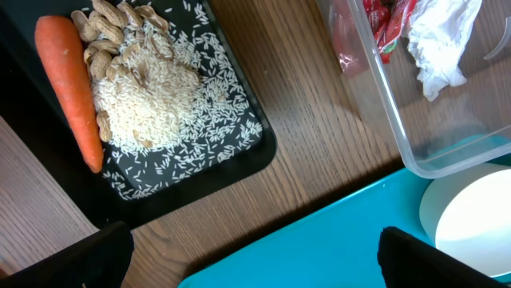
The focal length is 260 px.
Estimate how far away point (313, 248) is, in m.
0.302
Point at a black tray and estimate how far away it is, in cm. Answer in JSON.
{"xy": [30, 111], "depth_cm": 22.4}
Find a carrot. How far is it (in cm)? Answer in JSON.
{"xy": [57, 38], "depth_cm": 19.7}
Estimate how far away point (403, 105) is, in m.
0.254
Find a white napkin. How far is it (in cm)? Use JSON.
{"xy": [442, 18], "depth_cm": 20.3}
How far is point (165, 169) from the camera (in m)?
0.263
